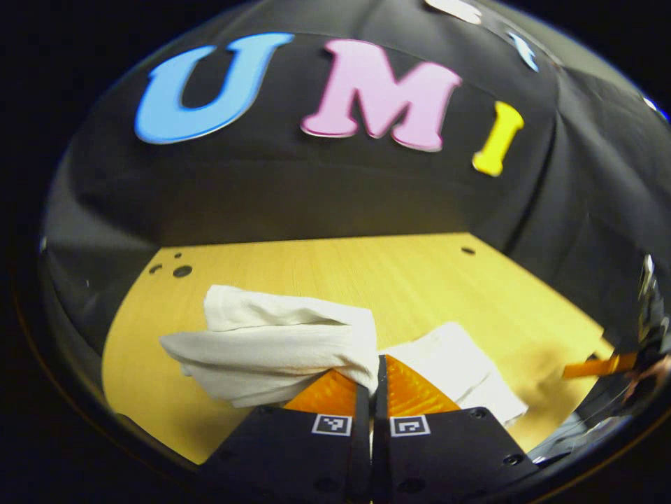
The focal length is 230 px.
Straight-line distance, the yellow wooden desk near column 375, row 273 to the white trousers near column 277, row 342? Reply in plain English.
A string stretched from the yellow wooden desk near column 375, row 273 to the white trousers near column 277, row 342 would measure 41.5 cm.
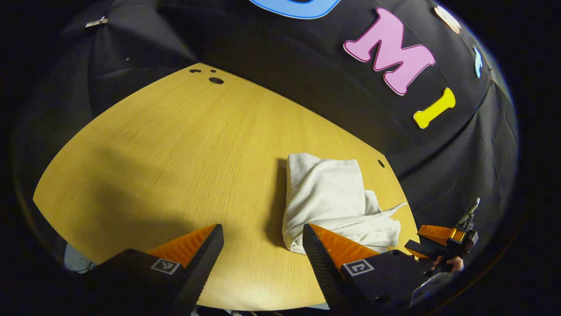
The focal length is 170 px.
Straight-line distance, the yellow wooden table near column 180, row 159 to the spot at pixel column 165, row 184? Reply in plain English.
A string stretched from the yellow wooden table near column 180, row 159 to the spot at pixel column 165, row 184 would measure 6.0 cm.
